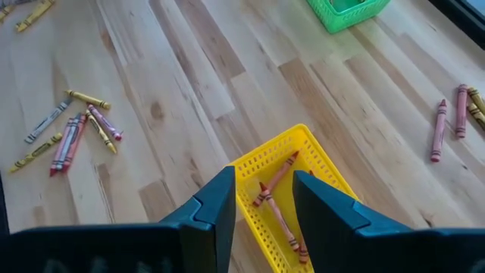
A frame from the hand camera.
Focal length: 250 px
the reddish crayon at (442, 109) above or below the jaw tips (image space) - Above.
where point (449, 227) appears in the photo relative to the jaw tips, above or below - Below.
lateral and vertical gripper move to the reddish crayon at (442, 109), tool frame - 10 inches right, then 1 inch down.
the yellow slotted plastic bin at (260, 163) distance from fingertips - 8 inches.
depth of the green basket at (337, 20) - 14 inches.
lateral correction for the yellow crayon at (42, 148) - 13 inches left.
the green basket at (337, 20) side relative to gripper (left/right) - Right.
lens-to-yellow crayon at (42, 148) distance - 15 inches.
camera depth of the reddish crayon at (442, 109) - 13 inches.
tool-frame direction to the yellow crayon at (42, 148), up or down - Move the gripper down.
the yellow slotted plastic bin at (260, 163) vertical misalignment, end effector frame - 3 inches down.
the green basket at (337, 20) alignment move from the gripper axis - You'd move 5 inches right and 4 inches up.
